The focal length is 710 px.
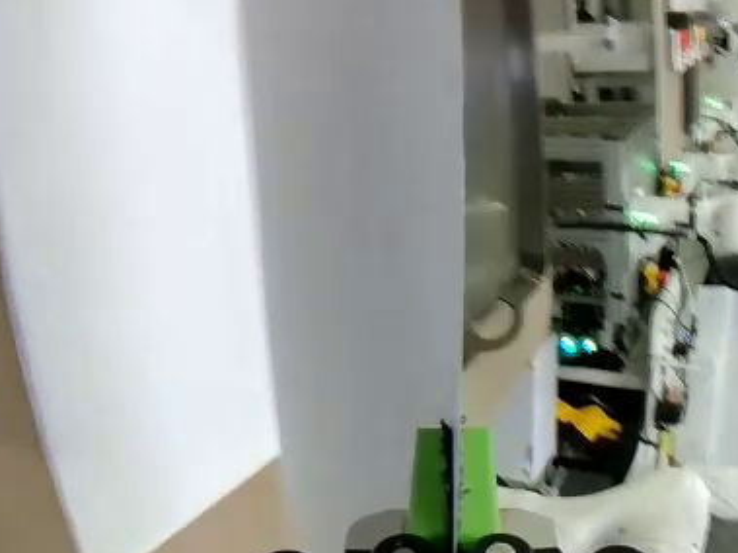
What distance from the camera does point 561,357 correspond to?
2.504 m

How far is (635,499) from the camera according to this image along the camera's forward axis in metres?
0.803

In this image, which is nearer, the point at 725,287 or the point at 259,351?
the point at 259,351

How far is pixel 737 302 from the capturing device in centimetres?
228.5

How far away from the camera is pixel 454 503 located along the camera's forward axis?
0.397 ft

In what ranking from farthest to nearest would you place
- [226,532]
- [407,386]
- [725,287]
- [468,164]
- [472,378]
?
[725,287], [472,378], [468,164], [226,532], [407,386]

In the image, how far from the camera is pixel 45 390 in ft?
1.010

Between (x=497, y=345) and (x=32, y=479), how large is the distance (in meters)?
0.490

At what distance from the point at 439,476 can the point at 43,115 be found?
0.256m

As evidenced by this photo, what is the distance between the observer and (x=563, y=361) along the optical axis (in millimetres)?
2511

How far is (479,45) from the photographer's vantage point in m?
0.674

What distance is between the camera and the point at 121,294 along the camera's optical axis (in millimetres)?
346

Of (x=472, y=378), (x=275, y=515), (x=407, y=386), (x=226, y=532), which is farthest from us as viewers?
(x=472, y=378)

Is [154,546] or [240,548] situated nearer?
[154,546]

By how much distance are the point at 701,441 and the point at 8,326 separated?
8.709 feet

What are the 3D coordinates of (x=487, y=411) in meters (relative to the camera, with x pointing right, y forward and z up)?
(0.134, 0.787, -0.155)

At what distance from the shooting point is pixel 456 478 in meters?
0.126

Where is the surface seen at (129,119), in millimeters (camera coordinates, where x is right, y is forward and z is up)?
(-123, 338, 78)

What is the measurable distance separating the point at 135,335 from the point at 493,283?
47.1cm

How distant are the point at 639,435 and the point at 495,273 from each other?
210.5cm

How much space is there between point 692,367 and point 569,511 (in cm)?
185.2

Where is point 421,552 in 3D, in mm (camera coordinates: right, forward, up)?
(8, 107, -44)

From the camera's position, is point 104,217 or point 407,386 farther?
point 104,217
